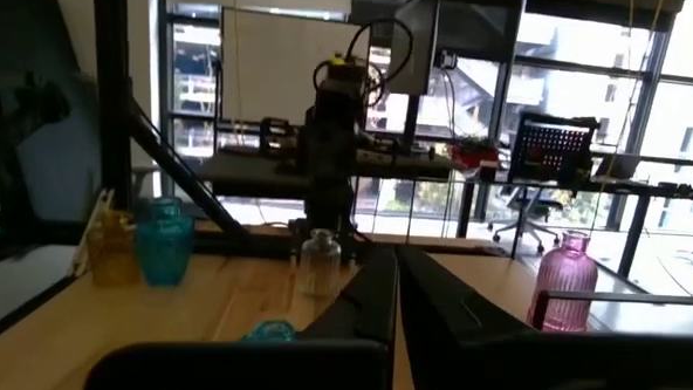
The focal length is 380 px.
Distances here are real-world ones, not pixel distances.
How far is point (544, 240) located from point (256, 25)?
10.260ft

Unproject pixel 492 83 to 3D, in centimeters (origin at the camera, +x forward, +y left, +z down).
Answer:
(347.6, -135.7, -103.3)

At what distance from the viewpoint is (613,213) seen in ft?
11.700

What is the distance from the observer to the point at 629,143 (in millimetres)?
3706

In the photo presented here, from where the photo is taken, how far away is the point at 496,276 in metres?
0.608

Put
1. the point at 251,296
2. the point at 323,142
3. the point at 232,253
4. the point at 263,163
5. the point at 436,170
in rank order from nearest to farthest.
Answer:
the point at 323,142, the point at 251,296, the point at 232,253, the point at 436,170, the point at 263,163

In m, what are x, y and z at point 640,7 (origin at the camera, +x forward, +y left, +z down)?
(3.468, -2.790, -1.775)

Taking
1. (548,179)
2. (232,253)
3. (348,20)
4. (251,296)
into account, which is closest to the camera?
(251,296)

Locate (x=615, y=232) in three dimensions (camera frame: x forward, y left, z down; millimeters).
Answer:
(3611, -2645, 370)

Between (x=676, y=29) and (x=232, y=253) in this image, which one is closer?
(x=232, y=253)

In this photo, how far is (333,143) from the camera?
1.599 ft

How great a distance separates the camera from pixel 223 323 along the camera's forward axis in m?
0.497

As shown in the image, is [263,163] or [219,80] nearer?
[263,163]

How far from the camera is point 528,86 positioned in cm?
354.1

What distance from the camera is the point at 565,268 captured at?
0.418 m

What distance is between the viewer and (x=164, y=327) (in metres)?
0.478

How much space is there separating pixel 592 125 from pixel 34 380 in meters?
2.666

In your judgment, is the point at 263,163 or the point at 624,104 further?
the point at 624,104

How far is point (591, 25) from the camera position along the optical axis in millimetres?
3463

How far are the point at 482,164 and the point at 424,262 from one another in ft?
8.565

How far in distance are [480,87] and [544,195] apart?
1138 mm

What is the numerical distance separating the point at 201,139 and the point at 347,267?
10.009 feet

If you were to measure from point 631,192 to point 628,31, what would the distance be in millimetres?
1958
